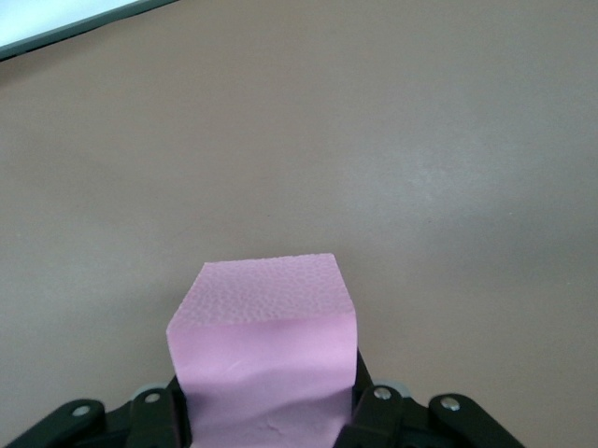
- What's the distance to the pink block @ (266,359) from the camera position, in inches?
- That's 4.3 inches.
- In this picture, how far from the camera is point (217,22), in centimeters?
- Maybe 37.9 centimeters.
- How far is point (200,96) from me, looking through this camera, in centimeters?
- It's roughly 38.3 centimeters from the lens.
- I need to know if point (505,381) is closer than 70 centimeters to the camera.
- Yes.
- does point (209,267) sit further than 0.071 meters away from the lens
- Yes.
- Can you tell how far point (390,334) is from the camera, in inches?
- The depth is 14.5 inches.
